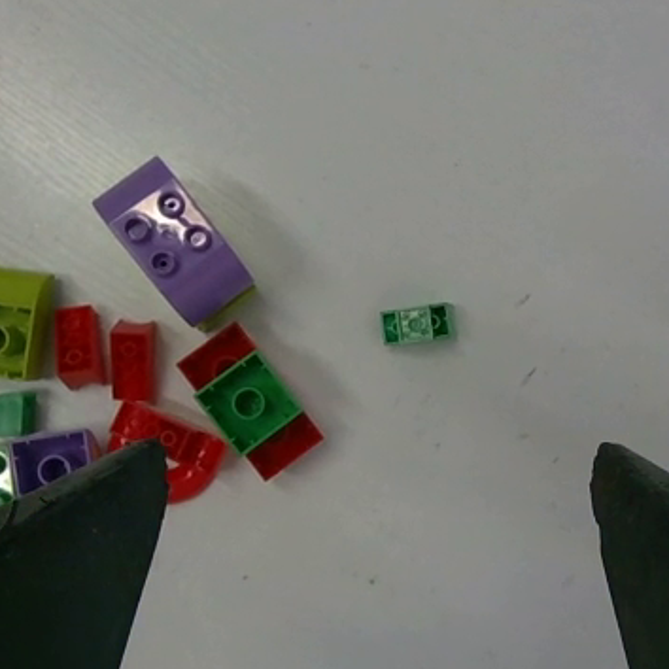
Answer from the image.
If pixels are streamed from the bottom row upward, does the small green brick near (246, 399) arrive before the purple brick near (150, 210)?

Yes

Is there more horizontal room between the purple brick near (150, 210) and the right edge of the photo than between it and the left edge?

Yes

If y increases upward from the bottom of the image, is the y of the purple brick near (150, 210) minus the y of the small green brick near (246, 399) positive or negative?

Positive

